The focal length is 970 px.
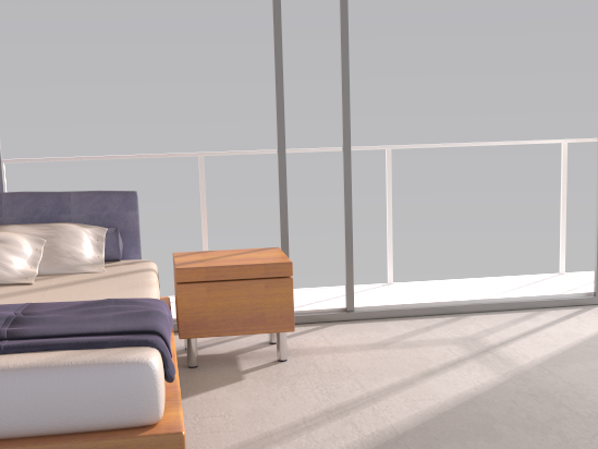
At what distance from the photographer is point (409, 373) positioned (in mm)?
5009

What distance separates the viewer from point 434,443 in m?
3.97

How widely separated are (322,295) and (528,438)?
9.43ft

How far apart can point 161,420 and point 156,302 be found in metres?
0.83

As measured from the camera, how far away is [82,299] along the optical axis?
433 cm

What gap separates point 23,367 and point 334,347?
262 centimetres

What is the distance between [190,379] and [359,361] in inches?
37.1

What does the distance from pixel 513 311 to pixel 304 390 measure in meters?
2.17

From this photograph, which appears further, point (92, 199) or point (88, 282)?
point (92, 199)

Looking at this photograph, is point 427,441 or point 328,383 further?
point 328,383

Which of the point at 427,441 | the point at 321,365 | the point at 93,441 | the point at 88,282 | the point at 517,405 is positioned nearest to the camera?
the point at 93,441

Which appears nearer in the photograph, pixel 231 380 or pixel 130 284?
pixel 130 284

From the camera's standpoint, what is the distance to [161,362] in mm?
3433

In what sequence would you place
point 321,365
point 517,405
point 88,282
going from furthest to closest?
1. point 321,365
2. point 88,282
3. point 517,405

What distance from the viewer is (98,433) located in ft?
10.9

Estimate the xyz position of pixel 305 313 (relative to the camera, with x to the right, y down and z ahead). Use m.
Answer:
(0.04, 0.58, 6.26)

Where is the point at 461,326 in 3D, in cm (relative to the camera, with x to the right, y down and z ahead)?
(102, 64, 601)

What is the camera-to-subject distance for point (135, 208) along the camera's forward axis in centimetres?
552

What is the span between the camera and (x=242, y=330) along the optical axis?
5.21 m

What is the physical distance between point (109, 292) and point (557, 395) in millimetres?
2169

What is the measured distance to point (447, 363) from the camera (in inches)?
204

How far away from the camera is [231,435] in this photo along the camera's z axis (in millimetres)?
4145

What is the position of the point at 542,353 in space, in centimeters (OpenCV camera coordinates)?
(135, 72, 531)
